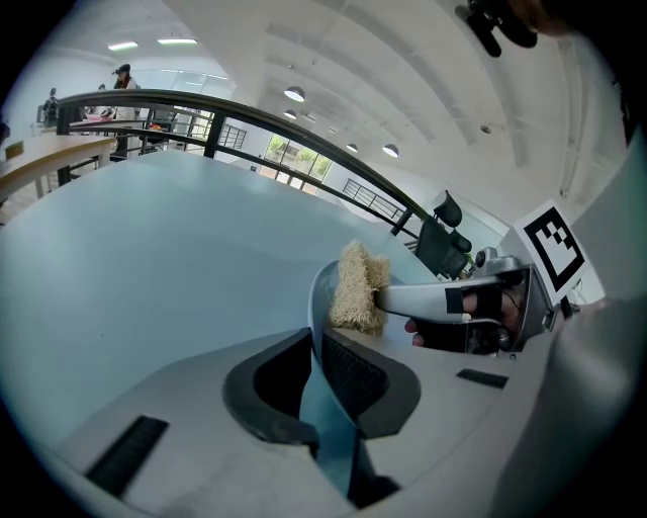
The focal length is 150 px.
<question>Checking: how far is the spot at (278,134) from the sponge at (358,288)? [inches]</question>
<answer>32.9</answer>
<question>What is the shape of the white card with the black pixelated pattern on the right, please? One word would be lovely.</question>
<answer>Square</answer>
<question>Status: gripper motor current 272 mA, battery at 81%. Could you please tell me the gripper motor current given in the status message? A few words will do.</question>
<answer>272 mA</answer>
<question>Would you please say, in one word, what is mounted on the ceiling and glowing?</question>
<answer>Lights</answer>
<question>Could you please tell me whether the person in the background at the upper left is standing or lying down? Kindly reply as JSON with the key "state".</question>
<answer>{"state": "standing"}</answer>
